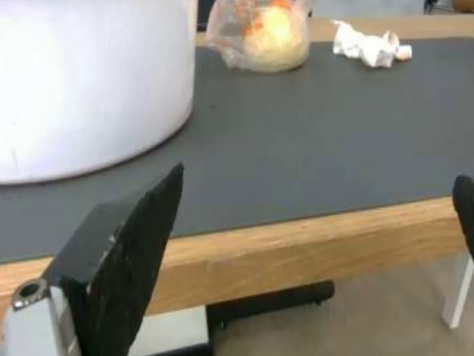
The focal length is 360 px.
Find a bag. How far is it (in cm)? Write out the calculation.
Pixel: (257, 28)
Opposite edges: (207, 42), (308, 16)
Apparent size = √((308 − 207)² + (42 − 16)²) = 104 px
Real size ≈ 12.0 cm
Distance = focal length × real size ÷ apparent size = 360 × 12.0 ÷ 104 = 41.5 cm
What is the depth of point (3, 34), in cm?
16.7
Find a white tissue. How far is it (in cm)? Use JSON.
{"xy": [378, 52], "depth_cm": 43.8}
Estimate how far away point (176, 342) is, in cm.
107.1
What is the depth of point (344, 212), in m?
0.199
